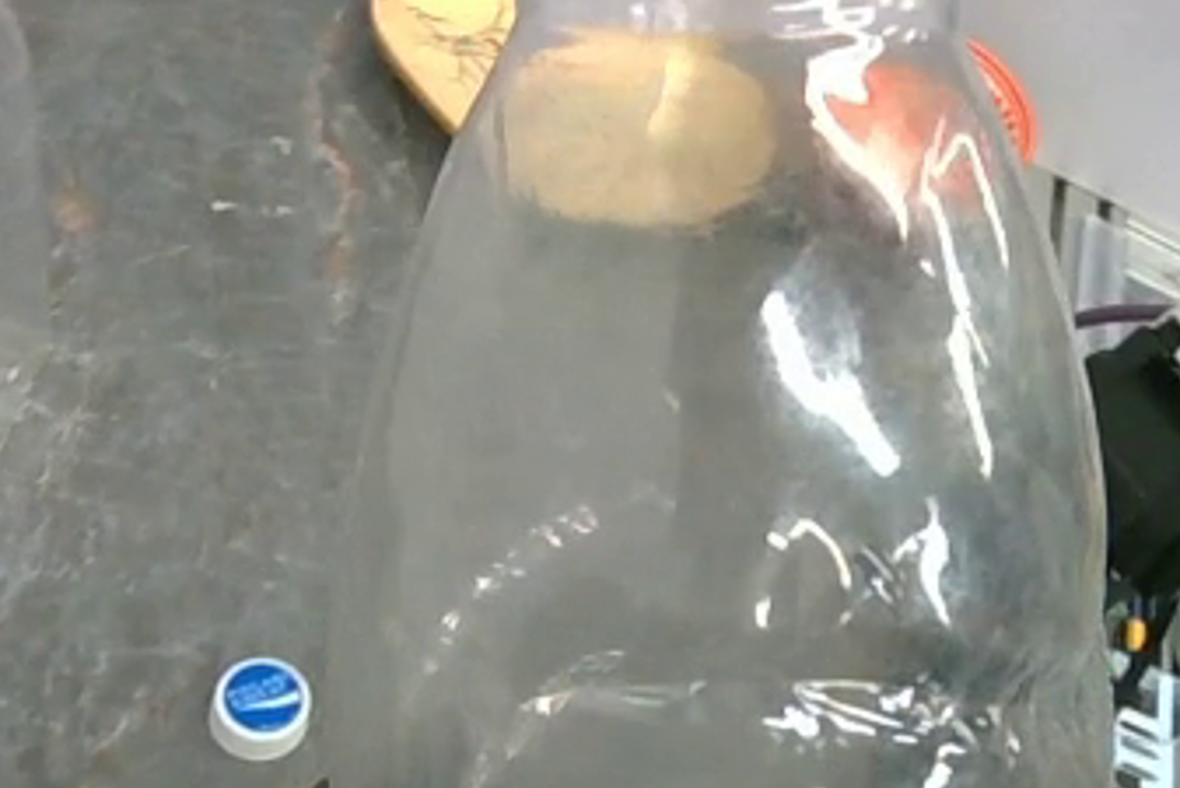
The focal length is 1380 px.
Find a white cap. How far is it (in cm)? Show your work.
Position in the image: (260, 709)
Endpoints: (260, 660), (260, 758)
Size in pixels = 758 - 660 = 98 px
Real size ≈ 3.1 cm
Distance = focal length * real size / size in pixels = 1380 * 3.1 / 98 = 43.7 cm
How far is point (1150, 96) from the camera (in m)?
0.75
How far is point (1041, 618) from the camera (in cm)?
8.5
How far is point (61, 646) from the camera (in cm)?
43.7
